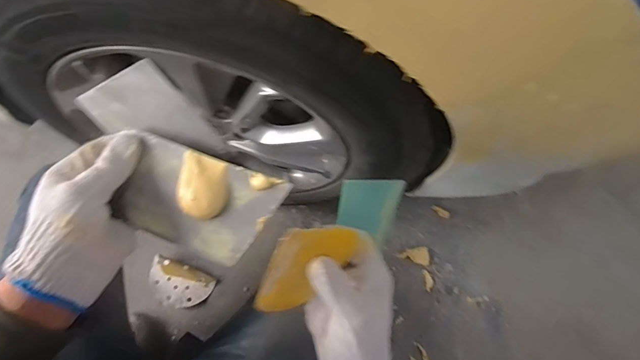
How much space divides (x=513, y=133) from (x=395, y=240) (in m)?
0.49

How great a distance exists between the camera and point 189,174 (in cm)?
28.1

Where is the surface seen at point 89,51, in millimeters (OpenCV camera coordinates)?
(-270, -150, 431)

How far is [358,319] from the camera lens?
309 mm

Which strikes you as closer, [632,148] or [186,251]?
[632,148]

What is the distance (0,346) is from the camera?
26.8cm

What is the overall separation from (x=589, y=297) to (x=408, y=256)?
40.7 centimetres

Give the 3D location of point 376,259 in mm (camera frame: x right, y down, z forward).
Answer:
(47, 67, 332)

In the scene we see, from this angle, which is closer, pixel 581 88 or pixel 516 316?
pixel 581 88

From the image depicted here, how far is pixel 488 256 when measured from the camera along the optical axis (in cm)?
99.6

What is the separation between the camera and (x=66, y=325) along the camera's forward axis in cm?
28.1

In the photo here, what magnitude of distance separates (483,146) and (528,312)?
64.7cm

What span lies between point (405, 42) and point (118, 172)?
0.835 feet

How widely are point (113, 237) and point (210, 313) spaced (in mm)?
603

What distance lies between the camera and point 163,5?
0.35 m

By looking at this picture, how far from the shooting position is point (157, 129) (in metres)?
0.31

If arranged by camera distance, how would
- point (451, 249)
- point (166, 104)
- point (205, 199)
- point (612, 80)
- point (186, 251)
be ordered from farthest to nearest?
point (451, 249), point (186, 251), point (612, 80), point (166, 104), point (205, 199)

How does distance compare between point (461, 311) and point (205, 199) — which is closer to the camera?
point (205, 199)

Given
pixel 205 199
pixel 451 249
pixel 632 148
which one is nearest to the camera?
pixel 205 199

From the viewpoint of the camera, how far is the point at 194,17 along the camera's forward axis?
0.36 metres

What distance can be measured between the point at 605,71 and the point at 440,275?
61.7cm

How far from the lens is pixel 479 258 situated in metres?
1.00

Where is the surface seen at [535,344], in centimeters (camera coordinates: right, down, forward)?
(48.6, 37.4, 91.9)
